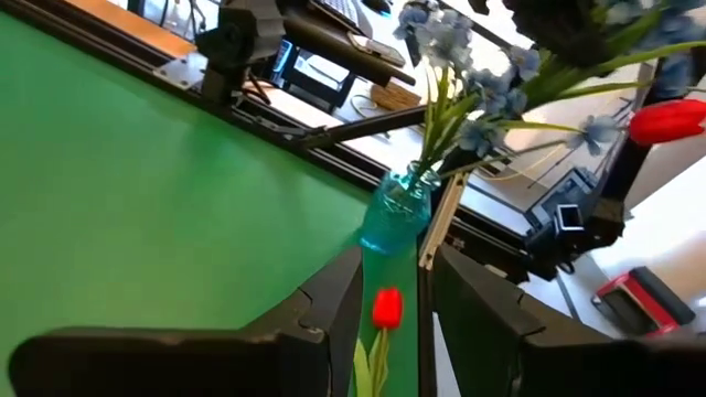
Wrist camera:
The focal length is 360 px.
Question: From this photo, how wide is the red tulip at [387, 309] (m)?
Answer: 0.031m

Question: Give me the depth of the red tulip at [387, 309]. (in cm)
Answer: 38.4cm

